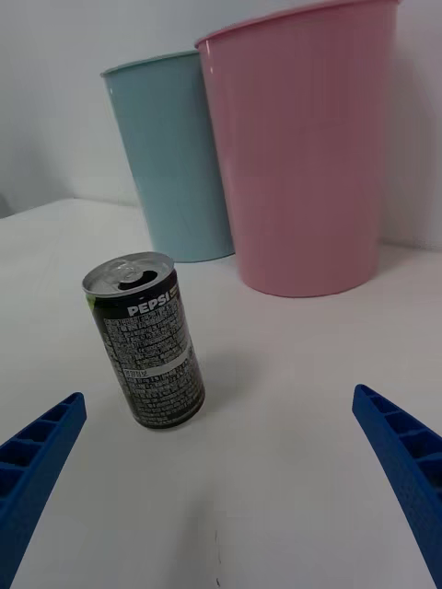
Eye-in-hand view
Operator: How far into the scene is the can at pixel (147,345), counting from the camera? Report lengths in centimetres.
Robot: 19.9
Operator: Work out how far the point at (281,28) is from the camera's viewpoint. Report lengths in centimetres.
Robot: 23.8
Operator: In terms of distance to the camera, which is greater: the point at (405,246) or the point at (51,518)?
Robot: point at (405,246)
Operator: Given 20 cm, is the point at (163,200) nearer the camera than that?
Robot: no
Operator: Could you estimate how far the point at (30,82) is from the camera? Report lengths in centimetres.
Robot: 83.3
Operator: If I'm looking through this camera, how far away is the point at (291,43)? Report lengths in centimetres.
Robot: 24.2
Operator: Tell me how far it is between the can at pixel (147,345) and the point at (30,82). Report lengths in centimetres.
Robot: 91.5
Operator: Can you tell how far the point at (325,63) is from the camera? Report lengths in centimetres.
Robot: 24.7
